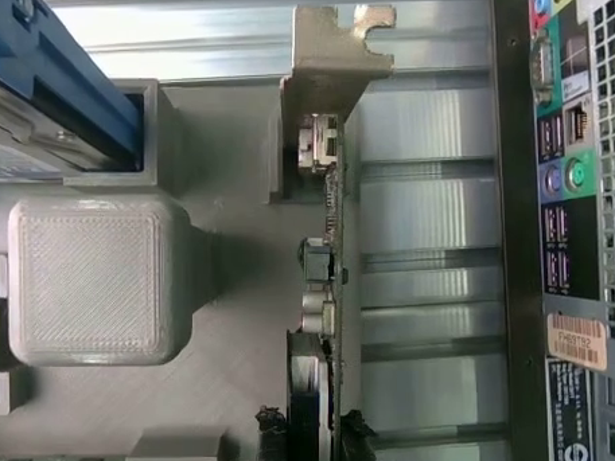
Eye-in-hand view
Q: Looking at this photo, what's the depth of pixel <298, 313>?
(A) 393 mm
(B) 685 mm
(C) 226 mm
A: (C)
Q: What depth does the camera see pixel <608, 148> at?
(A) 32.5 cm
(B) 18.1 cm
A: (B)
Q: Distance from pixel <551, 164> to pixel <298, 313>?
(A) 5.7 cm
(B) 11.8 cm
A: (B)
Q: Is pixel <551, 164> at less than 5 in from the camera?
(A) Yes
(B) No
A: (B)
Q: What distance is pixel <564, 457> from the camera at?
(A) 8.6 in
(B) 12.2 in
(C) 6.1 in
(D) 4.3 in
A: (A)
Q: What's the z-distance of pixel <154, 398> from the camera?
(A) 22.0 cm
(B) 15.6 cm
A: (A)
